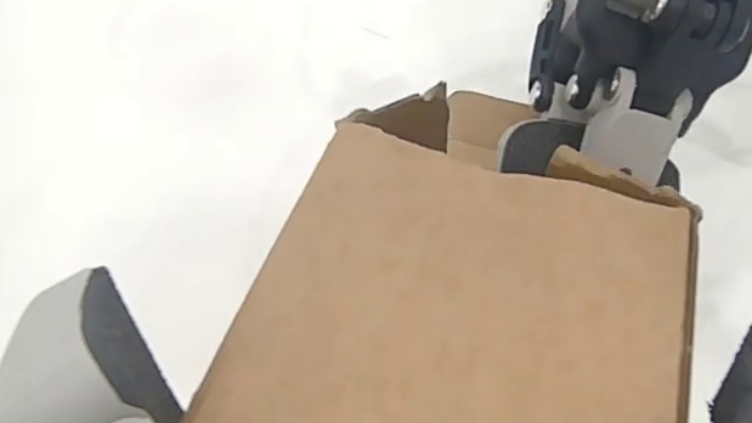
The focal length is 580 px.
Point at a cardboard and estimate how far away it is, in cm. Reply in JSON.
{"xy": [447, 379], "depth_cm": 10.0}
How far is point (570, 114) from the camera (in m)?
0.171
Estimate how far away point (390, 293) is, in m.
0.110
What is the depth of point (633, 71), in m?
0.146
